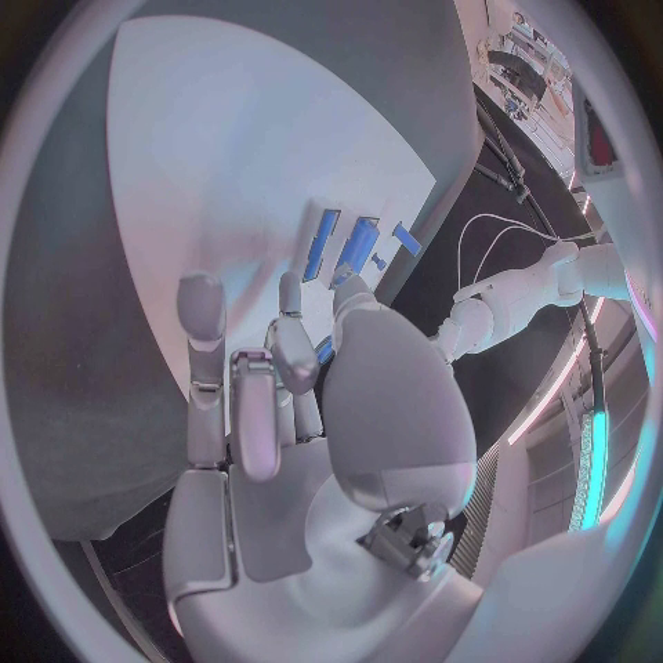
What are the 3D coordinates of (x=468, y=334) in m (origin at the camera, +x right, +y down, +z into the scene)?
(0.270, 0.006, 0.287)

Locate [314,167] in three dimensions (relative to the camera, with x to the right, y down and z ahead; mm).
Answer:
(-6, -80, 98)

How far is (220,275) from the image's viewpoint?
10.0 cm

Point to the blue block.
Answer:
(321, 242)

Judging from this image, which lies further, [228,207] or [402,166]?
[402,166]

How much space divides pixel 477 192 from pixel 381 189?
2.009ft

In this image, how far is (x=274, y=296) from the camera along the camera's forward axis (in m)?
0.154

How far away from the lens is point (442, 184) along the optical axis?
0.285 metres

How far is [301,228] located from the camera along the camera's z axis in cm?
12.6

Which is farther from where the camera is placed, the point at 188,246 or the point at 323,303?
the point at 323,303

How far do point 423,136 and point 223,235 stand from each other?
217 millimetres

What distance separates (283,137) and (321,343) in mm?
291

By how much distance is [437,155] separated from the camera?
192mm

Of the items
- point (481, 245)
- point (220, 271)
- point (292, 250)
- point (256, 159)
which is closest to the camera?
point (256, 159)

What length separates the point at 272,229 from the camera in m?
0.109

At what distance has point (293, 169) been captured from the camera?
3.53 inches

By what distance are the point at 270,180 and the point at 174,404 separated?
0.176 meters

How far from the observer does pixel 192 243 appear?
75 mm
